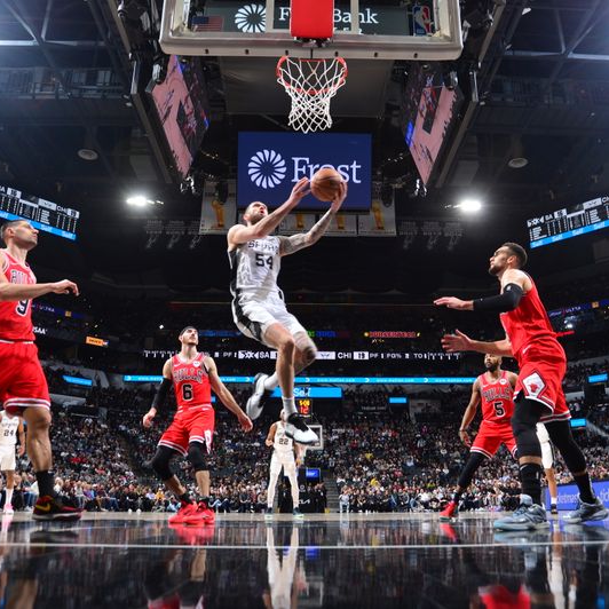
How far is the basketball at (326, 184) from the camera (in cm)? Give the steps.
Edge pixels: (326, 166), (326, 202)
Physical size ≈ 28.2 cm
Apparent size = 202 - 166 = 36 px
Focal length ≈ 550 px
Depth = focal length × physical size / apparent size = 550 × 28.2 / 36 = 430.8 cm
